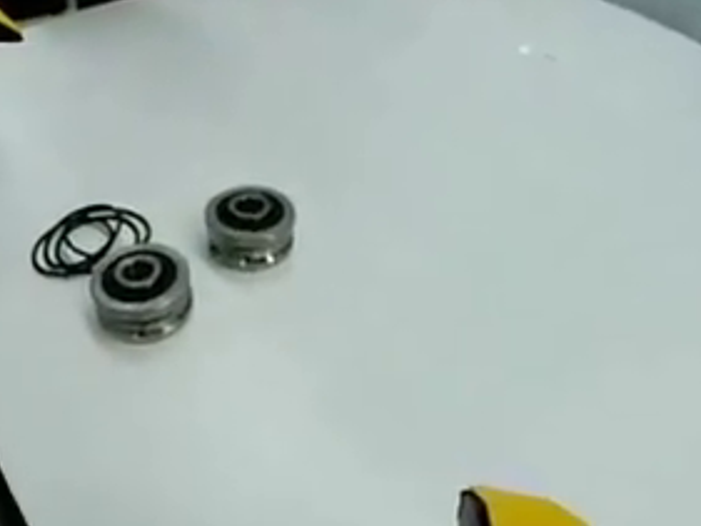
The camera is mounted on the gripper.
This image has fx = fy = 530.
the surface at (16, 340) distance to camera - 0.184 m
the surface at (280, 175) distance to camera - 0.293 m
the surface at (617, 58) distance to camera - 0.582 m
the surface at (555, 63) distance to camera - 0.511 m
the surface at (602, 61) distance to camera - 0.554 m
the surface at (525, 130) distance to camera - 0.373 m
